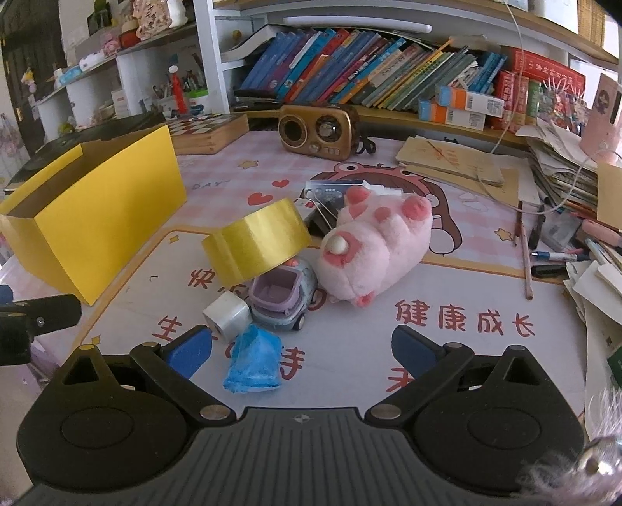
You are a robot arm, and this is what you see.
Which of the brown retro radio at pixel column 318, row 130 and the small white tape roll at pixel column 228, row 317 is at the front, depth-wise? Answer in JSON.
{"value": "small white tape roll"}
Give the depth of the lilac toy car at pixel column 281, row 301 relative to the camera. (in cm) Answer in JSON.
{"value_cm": 21.5}
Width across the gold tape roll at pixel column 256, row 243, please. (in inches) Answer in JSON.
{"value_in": 1.7}
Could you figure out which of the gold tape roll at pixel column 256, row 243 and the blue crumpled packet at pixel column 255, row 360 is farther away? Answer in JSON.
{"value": "gold tape roll"}
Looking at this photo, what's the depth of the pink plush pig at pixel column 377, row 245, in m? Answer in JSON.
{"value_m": 0.201}
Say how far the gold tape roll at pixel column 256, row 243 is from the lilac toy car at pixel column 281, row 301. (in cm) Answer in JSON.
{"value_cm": 4.7}
